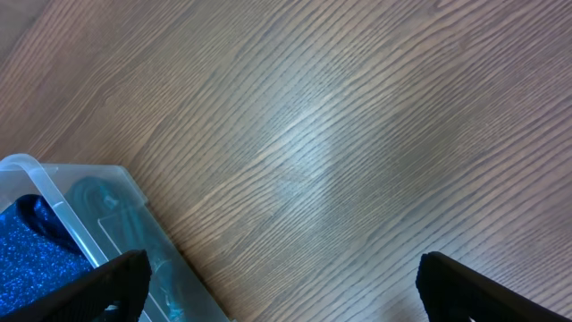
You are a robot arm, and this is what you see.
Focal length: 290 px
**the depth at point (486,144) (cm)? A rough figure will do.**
About 32 cm.

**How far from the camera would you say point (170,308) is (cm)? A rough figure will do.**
Approximately 33 cm.

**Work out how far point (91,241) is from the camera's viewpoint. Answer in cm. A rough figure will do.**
I'd estimate 28 cm.

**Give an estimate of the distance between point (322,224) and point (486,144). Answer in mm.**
Close to 207 mm.

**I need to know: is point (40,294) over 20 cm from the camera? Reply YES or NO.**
YES

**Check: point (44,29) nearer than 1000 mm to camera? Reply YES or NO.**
YES

